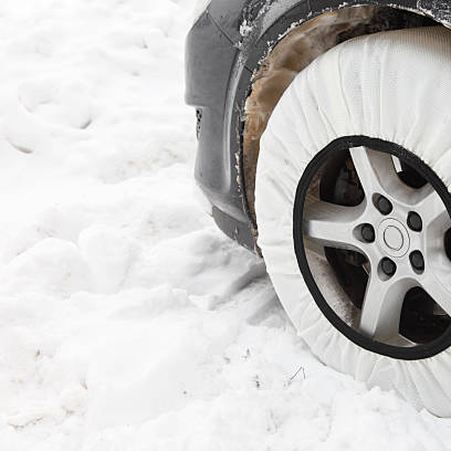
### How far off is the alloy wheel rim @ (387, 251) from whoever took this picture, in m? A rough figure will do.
1.61 m.

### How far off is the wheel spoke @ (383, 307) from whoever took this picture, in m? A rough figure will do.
1.63 m.

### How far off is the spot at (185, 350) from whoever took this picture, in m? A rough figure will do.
1.73 m.

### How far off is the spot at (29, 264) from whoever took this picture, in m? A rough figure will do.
2.01 m.

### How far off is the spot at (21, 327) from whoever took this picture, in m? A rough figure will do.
1.82 m.

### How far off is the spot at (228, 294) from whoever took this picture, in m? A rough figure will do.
2.03 m.

